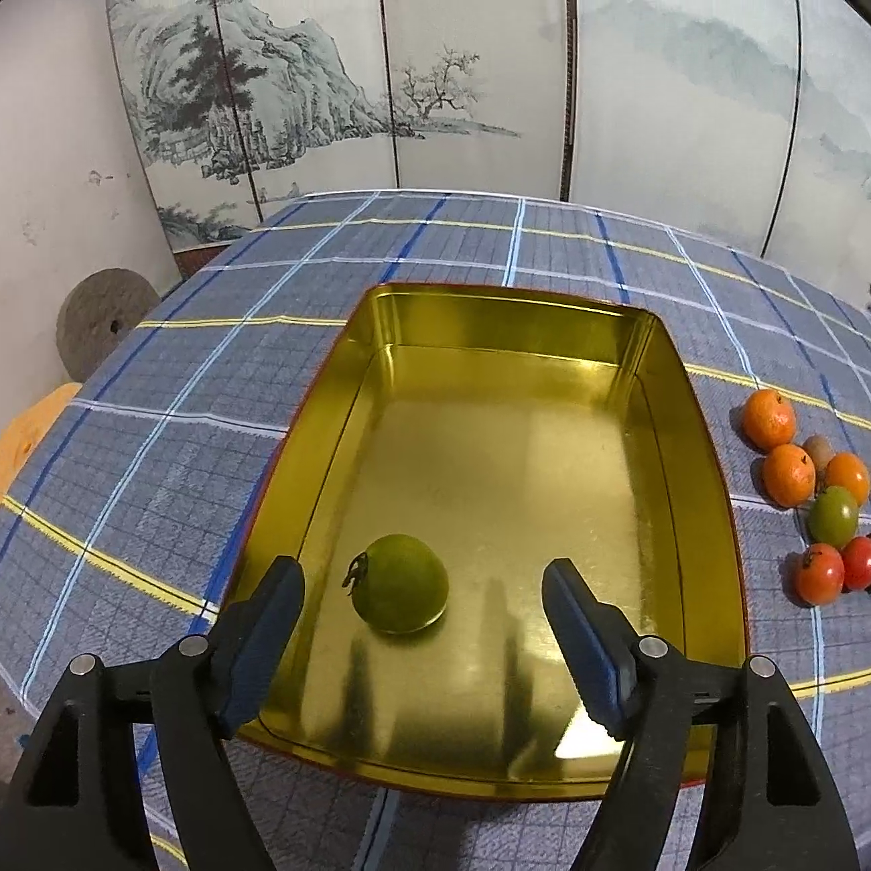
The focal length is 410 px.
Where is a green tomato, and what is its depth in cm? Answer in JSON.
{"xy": [401, 583], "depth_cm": 13.7}
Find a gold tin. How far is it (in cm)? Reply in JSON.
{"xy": [654, 376], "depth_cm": 21.5}
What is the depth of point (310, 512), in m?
0.18
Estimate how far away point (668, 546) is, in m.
0.17
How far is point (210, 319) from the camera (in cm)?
32.1
